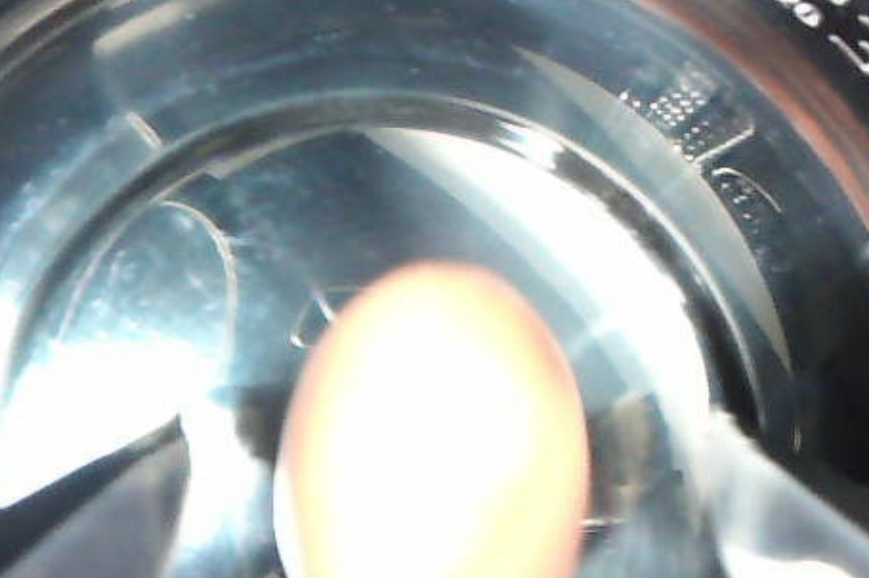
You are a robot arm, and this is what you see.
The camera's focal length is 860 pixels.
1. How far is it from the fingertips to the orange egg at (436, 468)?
1.1 inches
